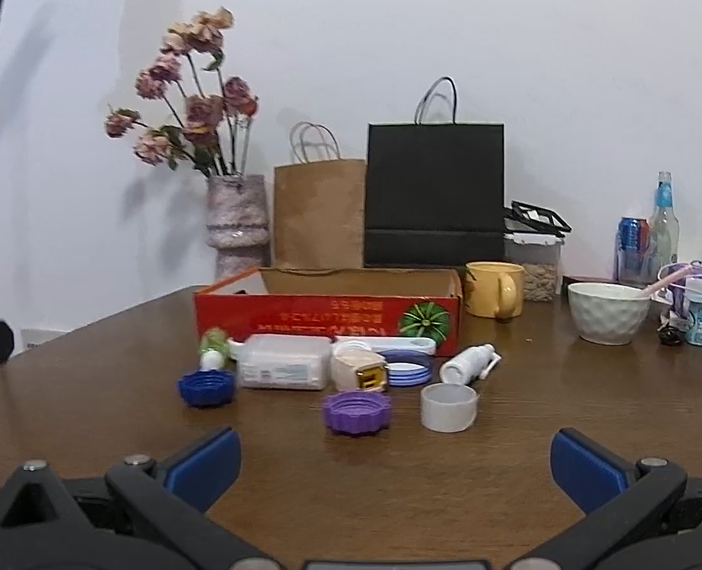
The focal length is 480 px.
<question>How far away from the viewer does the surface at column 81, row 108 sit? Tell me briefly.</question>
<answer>Somewhere near 44.2in.</answer>
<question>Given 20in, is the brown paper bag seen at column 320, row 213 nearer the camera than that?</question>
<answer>no</answer>
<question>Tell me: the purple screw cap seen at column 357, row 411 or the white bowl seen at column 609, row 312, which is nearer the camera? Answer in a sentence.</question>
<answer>It's the purple screw cap.</answer>
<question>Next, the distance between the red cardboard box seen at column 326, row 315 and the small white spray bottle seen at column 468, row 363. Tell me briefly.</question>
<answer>7.2in</answer>
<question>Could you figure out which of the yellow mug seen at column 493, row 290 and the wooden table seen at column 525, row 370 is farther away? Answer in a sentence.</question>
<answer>The yellow mug is further away.</answer>
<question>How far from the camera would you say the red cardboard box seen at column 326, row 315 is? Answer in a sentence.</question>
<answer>The red cardboard box seen at column 326, row 315 sits about 21.9in away.</answer>
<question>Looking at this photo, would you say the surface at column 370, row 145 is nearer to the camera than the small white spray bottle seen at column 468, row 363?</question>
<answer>no</answer>
